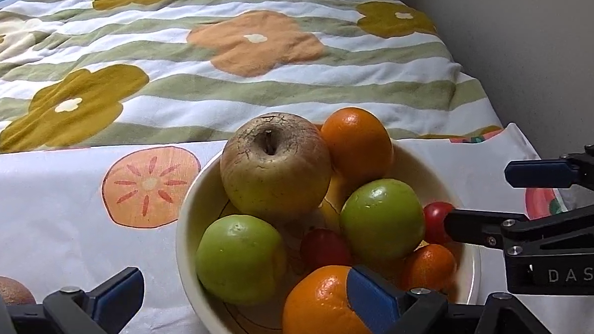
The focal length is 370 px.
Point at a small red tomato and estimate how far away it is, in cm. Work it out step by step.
Location: (322, 248)
Edge pixels: (300, 252), (346, 245)
Span in pixels = √((346 − 300)² + (252 − 245)²) = 47 px
Real span ≈ 2.9 cm
Depth = focal length × real span / span in pixels = 370 × 2.9 / 47 = 22.8 cm
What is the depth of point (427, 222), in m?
0.22
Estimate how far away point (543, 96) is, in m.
0.64
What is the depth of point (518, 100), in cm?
72.5
